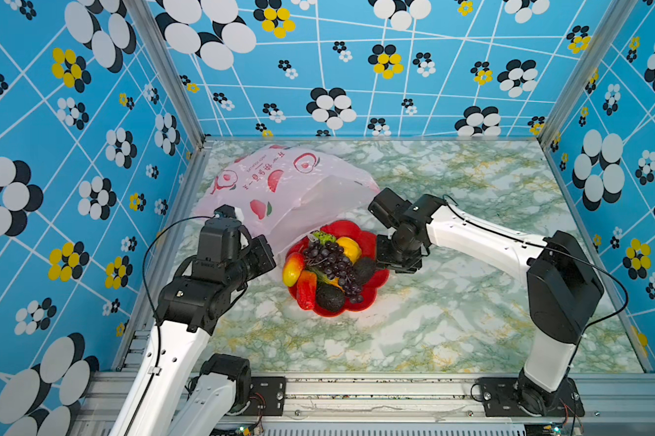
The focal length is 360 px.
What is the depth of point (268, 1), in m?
0.917
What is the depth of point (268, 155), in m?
0.953
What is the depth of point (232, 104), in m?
1.167
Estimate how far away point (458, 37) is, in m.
0.982
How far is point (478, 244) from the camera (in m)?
0.550
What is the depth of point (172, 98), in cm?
109.6
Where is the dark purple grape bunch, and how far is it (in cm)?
(328, 256), 84.9 cm
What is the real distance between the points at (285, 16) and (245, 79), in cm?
24.0
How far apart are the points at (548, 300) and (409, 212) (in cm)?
24.8
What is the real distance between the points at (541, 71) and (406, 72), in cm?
39.6
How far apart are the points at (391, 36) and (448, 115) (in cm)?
34.9
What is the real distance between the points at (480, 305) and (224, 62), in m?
0.948
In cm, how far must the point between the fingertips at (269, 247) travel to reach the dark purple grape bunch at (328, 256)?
15.1
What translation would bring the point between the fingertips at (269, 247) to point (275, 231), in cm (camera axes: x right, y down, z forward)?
-0.8, -1.6, 10.4
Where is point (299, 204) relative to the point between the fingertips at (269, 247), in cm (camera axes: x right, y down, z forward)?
4.9, -7.9, 12.6
